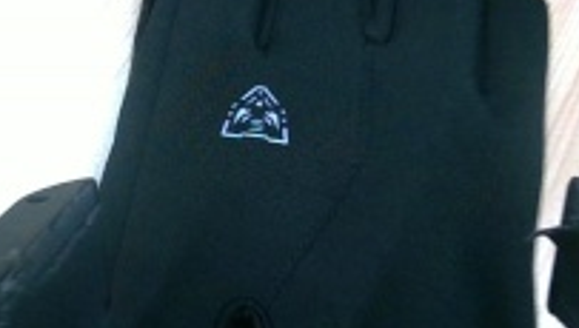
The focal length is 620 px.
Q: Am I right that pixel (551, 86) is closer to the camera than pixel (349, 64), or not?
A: No.
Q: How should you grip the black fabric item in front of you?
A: Pinch a fold of the soft fabric firmly so that it doesn't slip out as you lift it.
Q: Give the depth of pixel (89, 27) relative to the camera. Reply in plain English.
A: I'd estimate 18.2 cm.
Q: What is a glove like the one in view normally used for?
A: It is worn on the hand to keep it warm or protected.
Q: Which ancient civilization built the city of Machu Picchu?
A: The Inca
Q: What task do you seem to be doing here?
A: You seem to be reaching for a dark piece of clothing to pick it up or move it.
